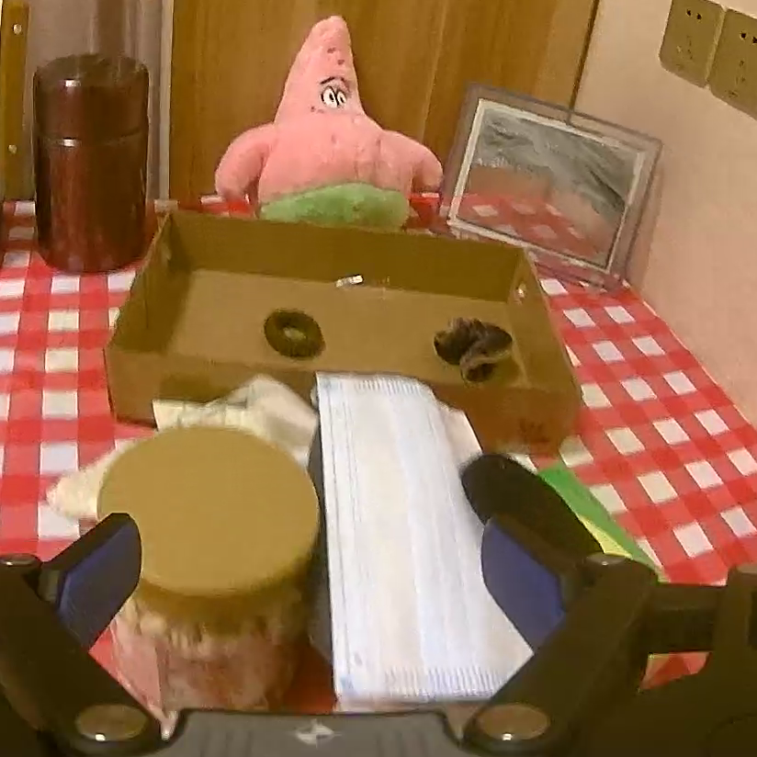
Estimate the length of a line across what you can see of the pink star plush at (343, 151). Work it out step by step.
True span: about 17.0 cm
Edges: (277, 105), (413, 200)
Span in pixels = sqrt((413 - 277)^2 + (200 - 105)^2) = 166 px
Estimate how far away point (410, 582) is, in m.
0.266
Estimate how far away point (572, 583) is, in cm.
9.9
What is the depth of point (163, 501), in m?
0.272
